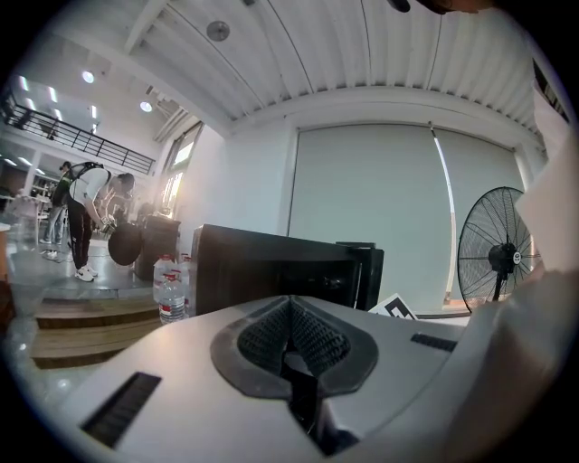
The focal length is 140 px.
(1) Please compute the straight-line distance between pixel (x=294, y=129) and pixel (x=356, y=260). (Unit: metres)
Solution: 2.068 m
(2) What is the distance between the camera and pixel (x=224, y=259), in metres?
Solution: 0.147 m
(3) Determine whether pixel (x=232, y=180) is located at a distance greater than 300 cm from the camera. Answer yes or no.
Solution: no
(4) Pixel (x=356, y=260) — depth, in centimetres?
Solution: 35.2 cm
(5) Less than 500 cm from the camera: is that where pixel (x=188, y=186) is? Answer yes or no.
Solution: yes
